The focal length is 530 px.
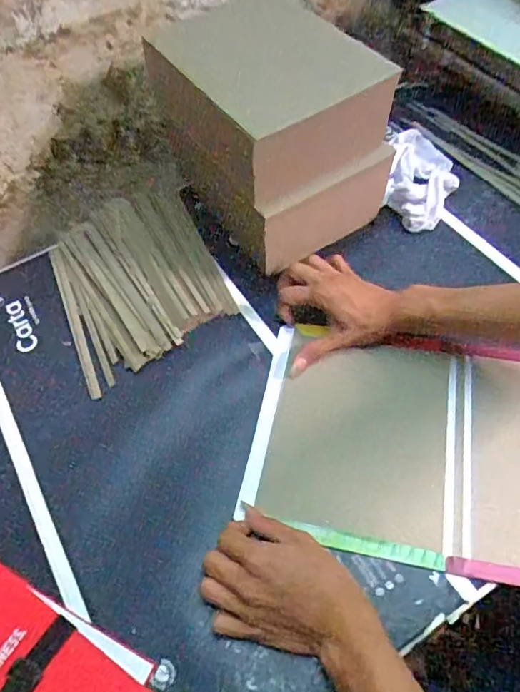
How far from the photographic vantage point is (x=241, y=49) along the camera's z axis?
0.774m

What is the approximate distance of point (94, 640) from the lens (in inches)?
17.19

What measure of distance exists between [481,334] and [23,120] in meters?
0.604

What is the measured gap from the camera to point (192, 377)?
57.2 cm

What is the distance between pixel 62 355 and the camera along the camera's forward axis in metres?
0.611

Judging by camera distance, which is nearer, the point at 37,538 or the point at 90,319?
the point at 37,538

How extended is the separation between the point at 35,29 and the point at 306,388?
50.8cm

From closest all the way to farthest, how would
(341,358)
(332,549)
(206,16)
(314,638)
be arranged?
(314,638) → (332,549) → (341,358) → (206,16)

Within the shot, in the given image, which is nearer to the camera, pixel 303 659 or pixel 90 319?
pixel 303 659

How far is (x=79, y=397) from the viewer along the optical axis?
1.903 feet

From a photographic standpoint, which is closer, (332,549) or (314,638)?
(314,638)

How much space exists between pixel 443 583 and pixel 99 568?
0.977 ft

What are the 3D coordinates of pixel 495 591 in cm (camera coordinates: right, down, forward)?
(19.2, 20.1, 43.4)

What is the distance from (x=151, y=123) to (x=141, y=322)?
12.84 inches

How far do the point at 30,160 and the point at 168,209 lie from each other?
198 mm

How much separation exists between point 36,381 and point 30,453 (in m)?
0.088

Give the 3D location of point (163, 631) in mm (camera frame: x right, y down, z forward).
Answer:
(-79, 236, 439)

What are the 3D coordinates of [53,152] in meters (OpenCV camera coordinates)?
(-0.278, -0.262, 0.717)

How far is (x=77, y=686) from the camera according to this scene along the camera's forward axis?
423mm

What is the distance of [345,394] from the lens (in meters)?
0.549

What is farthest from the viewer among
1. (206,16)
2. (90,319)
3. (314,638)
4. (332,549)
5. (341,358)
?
(206,16)

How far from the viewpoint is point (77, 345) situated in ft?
2.013

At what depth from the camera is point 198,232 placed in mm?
695
